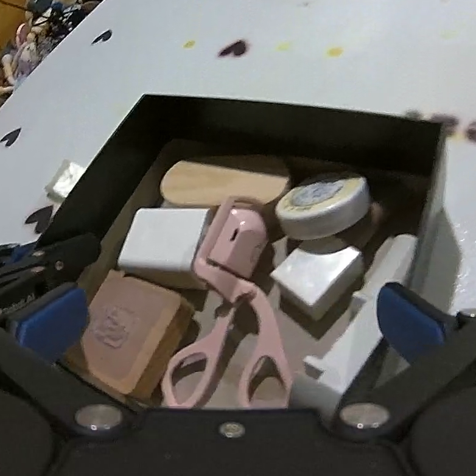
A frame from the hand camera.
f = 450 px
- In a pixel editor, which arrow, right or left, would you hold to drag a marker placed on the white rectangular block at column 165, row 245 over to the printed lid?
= right
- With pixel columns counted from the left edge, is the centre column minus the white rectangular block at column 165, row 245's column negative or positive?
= positive
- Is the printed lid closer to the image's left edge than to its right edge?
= no
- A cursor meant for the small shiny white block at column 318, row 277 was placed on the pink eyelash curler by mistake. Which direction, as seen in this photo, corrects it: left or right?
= right
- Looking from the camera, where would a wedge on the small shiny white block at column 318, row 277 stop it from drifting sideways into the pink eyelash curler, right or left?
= left
